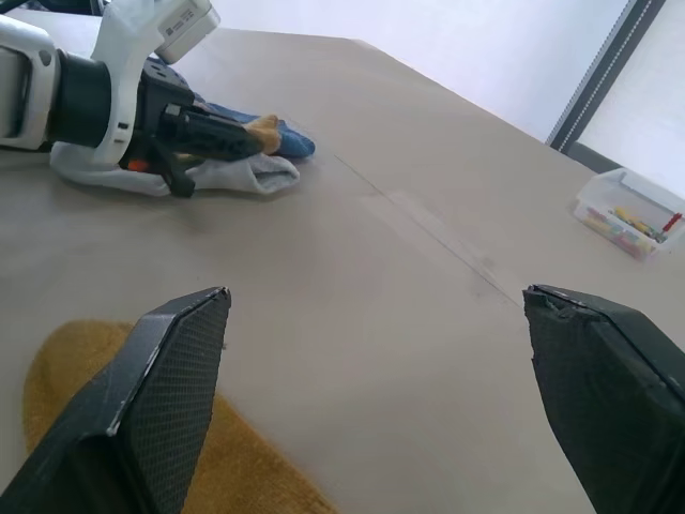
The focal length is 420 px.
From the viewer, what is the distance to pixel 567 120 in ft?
2.516

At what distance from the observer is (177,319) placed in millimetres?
75

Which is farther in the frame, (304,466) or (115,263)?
(115,263)

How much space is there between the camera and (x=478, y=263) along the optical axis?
0.347 metres

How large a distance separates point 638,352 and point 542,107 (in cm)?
88.0

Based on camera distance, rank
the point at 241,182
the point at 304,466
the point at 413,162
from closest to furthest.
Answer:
the point at 304,466 < the point at 241,182 < the point at 413,162

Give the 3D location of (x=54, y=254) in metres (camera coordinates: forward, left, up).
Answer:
(0.240, 0.162, 0.002)

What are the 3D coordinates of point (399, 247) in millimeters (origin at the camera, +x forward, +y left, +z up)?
(336, -51, 8)

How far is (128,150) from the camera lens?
0.263 meters

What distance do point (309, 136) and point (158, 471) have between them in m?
0.420

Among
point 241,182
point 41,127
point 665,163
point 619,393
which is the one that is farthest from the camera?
point 665,163

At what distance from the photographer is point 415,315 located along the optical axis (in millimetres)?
280

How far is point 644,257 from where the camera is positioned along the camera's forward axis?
0.431m

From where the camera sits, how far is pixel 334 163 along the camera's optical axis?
41.8 centimetres

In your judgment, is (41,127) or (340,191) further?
(340,191)

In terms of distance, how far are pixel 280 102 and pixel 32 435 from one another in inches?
16.84

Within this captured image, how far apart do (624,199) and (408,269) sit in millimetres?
341

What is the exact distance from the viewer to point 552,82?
790 mm

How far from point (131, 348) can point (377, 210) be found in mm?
315

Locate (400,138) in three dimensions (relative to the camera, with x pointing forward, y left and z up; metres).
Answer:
(0.512, -0.079, 0.145)

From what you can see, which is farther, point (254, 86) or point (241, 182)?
point (254, 86)

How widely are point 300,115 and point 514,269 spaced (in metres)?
0.294

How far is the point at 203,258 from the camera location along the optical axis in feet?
0.875
